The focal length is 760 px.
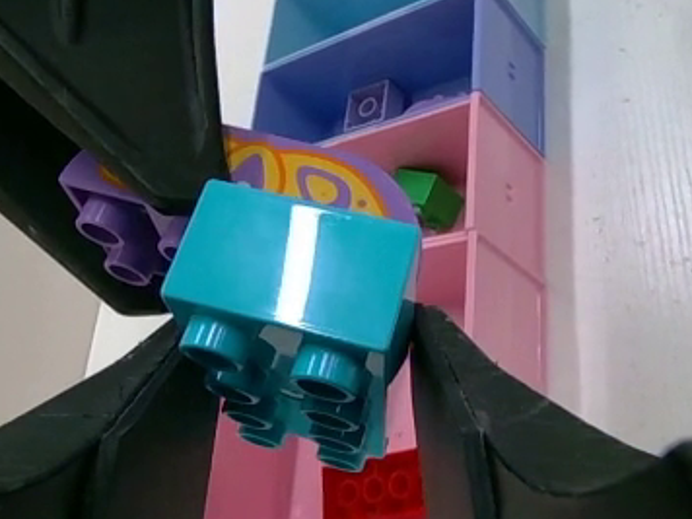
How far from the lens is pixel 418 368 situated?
0.132 meters

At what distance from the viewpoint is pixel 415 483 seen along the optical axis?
0.371m

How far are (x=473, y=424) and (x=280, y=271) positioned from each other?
0.032 meters

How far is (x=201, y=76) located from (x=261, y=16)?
22.32 inches

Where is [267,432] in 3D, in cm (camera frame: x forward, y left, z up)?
(13.7, 1.4, -3.1)

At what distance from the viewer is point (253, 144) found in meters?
0.129

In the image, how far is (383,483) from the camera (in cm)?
38.1

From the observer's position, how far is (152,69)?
12.7 cm

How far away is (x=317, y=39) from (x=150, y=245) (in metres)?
0.431

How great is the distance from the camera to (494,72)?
38.7 centimetres

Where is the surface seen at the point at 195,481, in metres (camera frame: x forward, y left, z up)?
(0.125, 0.025, -0.036)

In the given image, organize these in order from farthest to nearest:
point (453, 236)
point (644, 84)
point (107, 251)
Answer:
point (644, 84) → point (453, 236) → point (107, 251)

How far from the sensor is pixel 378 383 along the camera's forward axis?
0.362 ft

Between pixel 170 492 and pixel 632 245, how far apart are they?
31.4 centimetres

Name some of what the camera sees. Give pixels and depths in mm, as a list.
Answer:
- green brick (430, 193): 421 mm
- teal brick (298, 278): 101 mm
- red brick (376, 490): 384 mm

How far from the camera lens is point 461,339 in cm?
12.1

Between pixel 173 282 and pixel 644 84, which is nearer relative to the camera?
pixel 173 282

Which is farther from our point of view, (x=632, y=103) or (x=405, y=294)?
(x=632, y=103)
